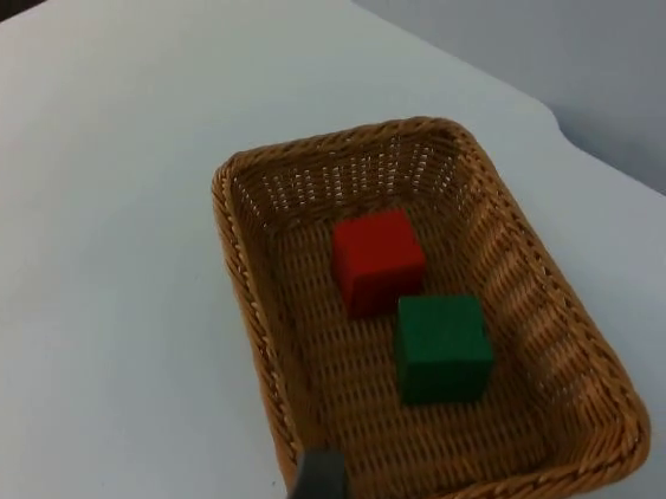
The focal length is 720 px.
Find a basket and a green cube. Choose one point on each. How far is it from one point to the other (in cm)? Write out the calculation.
Basket: at (556, 431), depth ≈ 43.1 cm
Green cube: at (444, 354), depth ≈ 41.3 cm
Difference across the image ≈ 8.4 cm
Depth difference = 43.1 - 41.3 = 1.8 cm
Total distance = sqrt(difference across the image^2 + depth difference^2) = sqrt(8.4^2 + 1.8^2) = 8.6 cm
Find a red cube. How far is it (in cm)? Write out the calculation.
Pixel: (377, 254)
Opposite edges: (367, 216), (389, 312)
Span in the image = sqrt((389 - 367)^2 + (312 - 216)^2) = 98 px
Physical span ≈ 6.6 cm
Depth = focal length * physical span / span in the image = 720 * 6.6 / 98 = 48.5 cm
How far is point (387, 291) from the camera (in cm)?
47.1
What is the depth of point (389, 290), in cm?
47.1
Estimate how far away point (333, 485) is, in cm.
10.2
